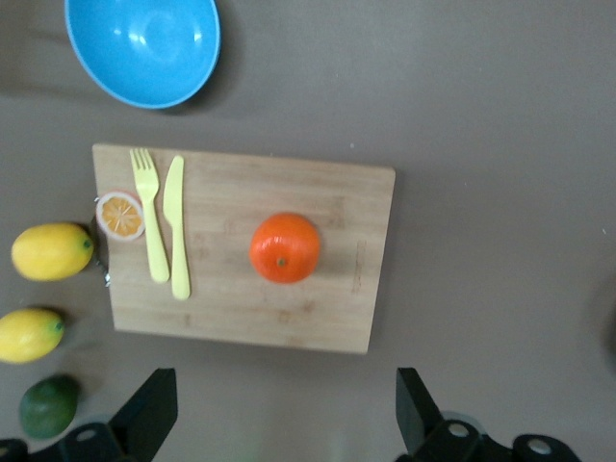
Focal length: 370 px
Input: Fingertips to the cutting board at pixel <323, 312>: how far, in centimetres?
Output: 30.0 cm
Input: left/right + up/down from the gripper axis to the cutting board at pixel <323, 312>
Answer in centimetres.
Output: right: 2.6 cm, down: 5.9 cm
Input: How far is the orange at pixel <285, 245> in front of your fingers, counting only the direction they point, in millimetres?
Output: 215 mm
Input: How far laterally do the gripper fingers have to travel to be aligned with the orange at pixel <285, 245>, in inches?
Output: left: 0.6 in
